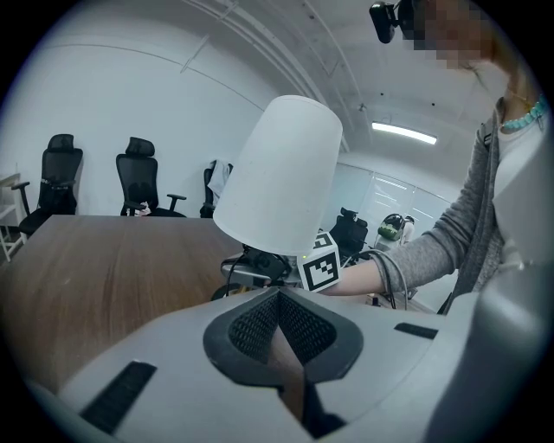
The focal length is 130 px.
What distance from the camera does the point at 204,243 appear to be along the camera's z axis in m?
0.451

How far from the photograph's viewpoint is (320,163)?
0.127m

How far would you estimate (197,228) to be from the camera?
0.534 meters

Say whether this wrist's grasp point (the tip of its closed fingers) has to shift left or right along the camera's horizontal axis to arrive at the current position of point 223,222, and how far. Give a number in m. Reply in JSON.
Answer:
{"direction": "left", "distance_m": 0.065}

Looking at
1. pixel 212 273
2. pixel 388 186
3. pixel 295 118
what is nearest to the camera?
pixel 295 118

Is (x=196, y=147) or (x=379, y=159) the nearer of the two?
(x=196, y=147)

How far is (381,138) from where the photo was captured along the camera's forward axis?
2481mm

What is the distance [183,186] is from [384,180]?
3.959 m

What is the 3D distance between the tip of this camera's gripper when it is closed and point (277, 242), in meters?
0.039

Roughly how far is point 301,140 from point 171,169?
5.874ft

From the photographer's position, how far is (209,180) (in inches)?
58.71

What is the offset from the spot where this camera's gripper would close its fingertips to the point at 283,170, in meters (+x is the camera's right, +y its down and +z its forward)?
(-0.002, -0.104, 0.009)

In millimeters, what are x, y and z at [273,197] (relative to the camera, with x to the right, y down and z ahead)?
(-4, -24, 121)

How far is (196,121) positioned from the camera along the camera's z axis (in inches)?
46.84

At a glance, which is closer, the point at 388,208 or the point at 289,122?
the point at 289,122

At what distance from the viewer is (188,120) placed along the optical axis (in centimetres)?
112.0

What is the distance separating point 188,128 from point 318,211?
1.864 meters

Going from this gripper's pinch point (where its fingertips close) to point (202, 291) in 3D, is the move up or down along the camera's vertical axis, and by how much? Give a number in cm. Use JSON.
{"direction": "down", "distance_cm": 10.8}

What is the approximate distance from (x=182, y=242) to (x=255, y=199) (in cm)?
42.8

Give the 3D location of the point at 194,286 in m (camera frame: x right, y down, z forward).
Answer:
(-0.200, 0.154, 0.266)

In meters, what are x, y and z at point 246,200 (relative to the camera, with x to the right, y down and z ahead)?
(-0.030, -0.022, 0.124)

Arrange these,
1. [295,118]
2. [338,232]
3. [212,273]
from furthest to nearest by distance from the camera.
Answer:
[338,232], [212,273], [295,118]

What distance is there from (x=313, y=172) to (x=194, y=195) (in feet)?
6.071

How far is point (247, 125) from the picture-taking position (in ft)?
5.350

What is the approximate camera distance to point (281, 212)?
0.406 feet

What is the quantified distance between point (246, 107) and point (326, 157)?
2.147 m
